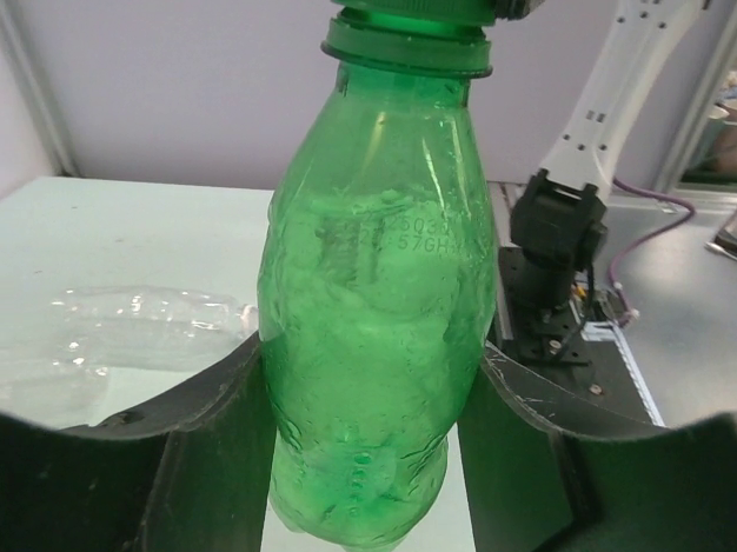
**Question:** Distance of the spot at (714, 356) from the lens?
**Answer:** approximately 18.2 inches

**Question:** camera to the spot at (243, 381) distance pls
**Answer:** approximately 3.8 inches

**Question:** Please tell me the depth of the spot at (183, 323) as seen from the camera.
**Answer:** approximately 18.3 inches

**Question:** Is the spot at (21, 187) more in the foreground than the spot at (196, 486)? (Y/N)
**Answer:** N

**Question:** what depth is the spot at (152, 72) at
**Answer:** approximately 28.5 inches

